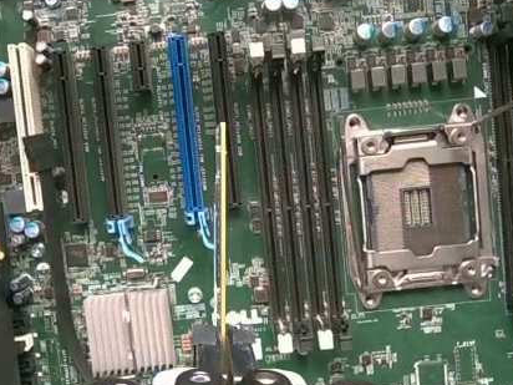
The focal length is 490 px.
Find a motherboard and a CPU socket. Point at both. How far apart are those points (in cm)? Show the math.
Motherboard: at (405, 226), depth ≈ 25.6 cm
CPU socket: at (415, 182), depth ≈ 25.4 cm
Difference in the image plane ≈ 2.3 cm
Depth difference = 25.6 − 25.4 = 0.2 cm
Distance = √(difference in the image plane² + depth difference²) = √(2.3² + 0.2²) = 2.3 cm
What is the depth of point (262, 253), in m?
0.262
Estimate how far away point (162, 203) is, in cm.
26.3
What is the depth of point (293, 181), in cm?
25.8
